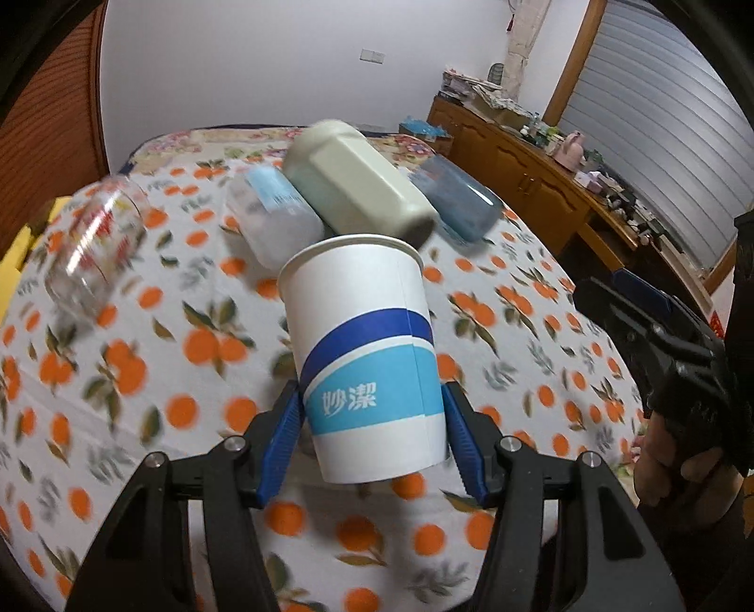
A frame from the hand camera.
- the paper cup width (real): 5.2 cm
- camera depth of the paper cup: 9.8 cm
